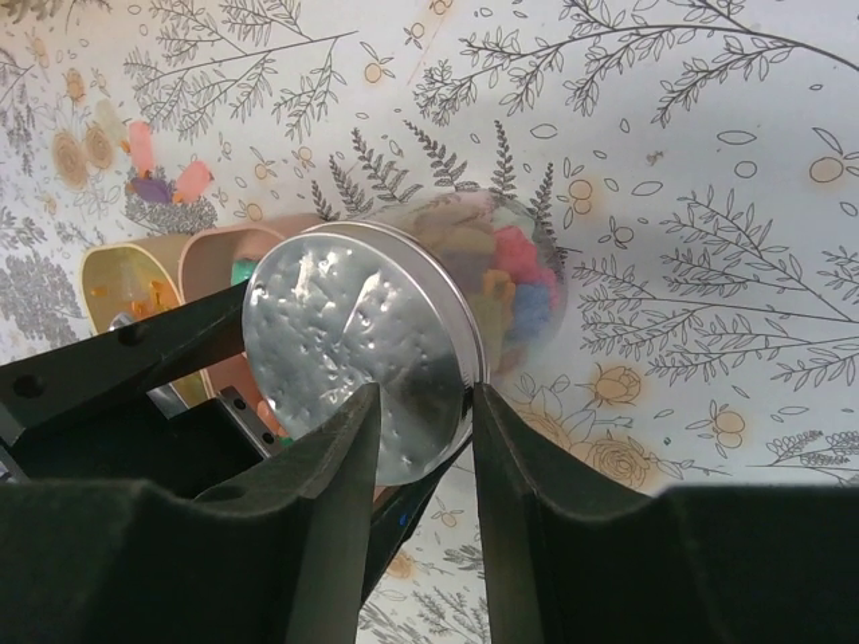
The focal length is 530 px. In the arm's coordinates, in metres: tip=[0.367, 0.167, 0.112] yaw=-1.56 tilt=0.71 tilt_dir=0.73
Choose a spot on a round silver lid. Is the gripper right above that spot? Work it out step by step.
Round silver lid: pixel (350, 307)
Spot straight below the gripper: (428, 392)
Offset right in the image ~ -0.026 m
Offset up in the image ~ 0.021 m
Image right, in the arm's axes = (cos(yaw), sin(yaw)) = (cos(-1.56), sin(-1.56)) = (0.011, -1.000)
Image up, in the arm's axes = (-sin(yaw), cos(yaw)) = (1.000, 0.011)
Move = offset right * image right + offset up * image up = -0.026 * (0.011, -1.000) + 0.021 * (1.000, 0.011) = (0.021, 0.026) m
Goal = tip + move = (0.367, 0.167) + (0.021, 0.026) = (0.388, 0.193) m
Distance to move = sqrt(0.021**2 + 0.026**2) = 0.033 m
Lined up (within 0.02 m)? 0.033 >= 0.02, so no
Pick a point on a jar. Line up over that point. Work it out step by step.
Jar: pixel (424, 301)
Spot straight below the gripper: (428, 392)
Offset right in the image ~ -0.002 m
Offset up in the image ~ 0.027 m
Image right, in the arm's axes = (cos(yaw), sin(yaw)) = (cos(-1.56), sin(-1.56)) = (0.011, -1.000)
Image up, in the arm's axes = (-sin(yaw), cos(yaw)) = (1.000, 0.011)
Move = offset right * image right + offset up * image up = -0.002 * (0.011, -1.000) + 0.027 * (1.000, 0.011) = (0.027, 0.002) m
Goal = tip + move = (0.367, 0.167) + (0.027, 0.002) = (0.394, 0.169) m
Distance to move = sqrt(0.027**2 + 0.002**2) = 0.027 m
Lined up before moving (within 0.02 m)? 0.027 >= 0.02, so no
